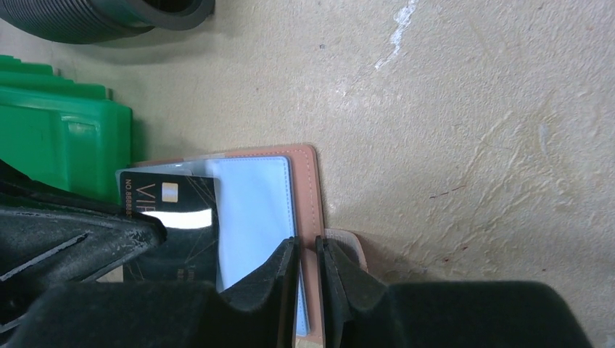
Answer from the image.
Question: To centre the black VIP card located at [172, 197], which direction would be productive to pan, right or left? Format: JSON
Answer: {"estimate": "left"}

Question: Would a coin placed midway between the black ribbed hose located at [62, 21] and the black VIP card located at [172, 197] be on the left of the black VIP card located at [172, 197] in the photo? Format: JSON
Answer: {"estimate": "yes"}

Question: Sideways bump of the black ribbed hose located at [62, 21] with the gripper: leading edge is left or right, camera view? Format: JSON
Answer: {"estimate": "left"}

